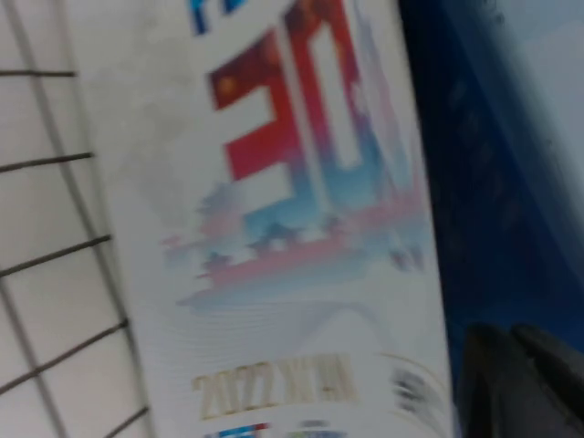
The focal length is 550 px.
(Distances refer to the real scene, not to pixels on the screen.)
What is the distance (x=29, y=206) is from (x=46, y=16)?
0.365 ft

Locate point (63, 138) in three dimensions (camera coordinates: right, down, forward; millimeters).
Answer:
(-117, -46, 289)

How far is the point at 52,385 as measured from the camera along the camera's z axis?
237 mm

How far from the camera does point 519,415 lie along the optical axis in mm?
77

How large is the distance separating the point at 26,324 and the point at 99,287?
0.04 metres

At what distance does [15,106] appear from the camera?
27.2 cm

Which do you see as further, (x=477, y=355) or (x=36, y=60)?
(x=36, y=60)

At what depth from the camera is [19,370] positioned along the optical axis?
9.05 inches

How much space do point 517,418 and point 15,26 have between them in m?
0.30

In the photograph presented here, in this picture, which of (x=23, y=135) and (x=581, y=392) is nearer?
(x=581, y=392)

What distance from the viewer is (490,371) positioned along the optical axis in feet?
0.30

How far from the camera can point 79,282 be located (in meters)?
0.27

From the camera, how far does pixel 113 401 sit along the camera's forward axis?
0.26 metres

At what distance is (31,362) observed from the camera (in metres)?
0.23

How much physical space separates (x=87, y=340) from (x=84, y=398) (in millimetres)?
27

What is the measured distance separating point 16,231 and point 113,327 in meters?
0.06

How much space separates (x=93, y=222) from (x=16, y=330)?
6.9 centimetres

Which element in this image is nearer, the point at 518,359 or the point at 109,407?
the point at 518,359

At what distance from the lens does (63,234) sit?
0.895ft

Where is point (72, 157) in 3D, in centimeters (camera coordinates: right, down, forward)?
(-11.1, -3.6, 28.6)

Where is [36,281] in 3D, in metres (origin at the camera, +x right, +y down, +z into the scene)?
(-0.116, 0.025, 0.255)
